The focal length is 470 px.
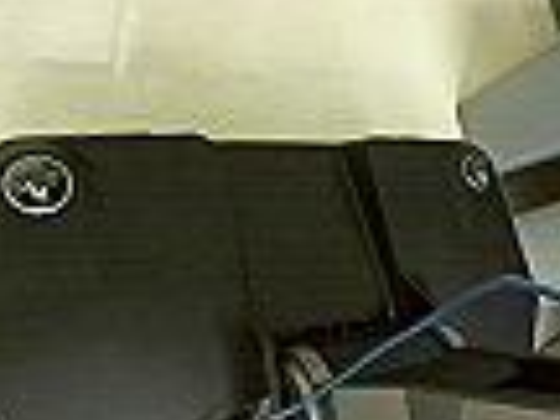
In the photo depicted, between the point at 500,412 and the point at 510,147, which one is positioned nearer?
the point at 500,412

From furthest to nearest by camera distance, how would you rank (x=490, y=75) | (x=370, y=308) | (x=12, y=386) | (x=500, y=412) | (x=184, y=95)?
(x=490, y=75) > (x=184, y=95) > (x=370, y=308) > (x=12, y=386) > (x=500, y=412)

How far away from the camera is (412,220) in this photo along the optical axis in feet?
1.941

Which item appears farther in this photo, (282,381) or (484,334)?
(484,334)

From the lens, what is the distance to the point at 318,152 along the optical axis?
0.633m

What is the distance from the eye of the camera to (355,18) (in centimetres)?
103.0

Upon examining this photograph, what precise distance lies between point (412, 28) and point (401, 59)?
9.7 cm

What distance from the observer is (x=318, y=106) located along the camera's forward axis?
94.7cm

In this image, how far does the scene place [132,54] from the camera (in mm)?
826

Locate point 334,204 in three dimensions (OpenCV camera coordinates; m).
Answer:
(0.070, -0.007, 0.602)

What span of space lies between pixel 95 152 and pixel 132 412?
24.3cm

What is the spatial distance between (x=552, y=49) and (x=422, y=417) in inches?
33.62

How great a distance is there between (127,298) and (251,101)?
1.738 feet

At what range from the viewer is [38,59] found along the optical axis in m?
0.768

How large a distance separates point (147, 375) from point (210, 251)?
0.414ft

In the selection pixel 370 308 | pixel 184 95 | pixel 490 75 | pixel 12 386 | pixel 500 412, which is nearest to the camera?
pixel 500 412

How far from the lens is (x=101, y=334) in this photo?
17.31 inches

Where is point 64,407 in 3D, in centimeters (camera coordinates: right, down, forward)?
(-17.9, 16.6, 41.7)

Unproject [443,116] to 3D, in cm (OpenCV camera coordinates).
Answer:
(38.0, -21.8, 107.0)

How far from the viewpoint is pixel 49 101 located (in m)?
0.759

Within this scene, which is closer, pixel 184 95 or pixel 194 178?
pixel 194 178

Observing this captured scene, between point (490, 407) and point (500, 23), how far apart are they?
1.251m

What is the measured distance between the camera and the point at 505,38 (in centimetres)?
122.2
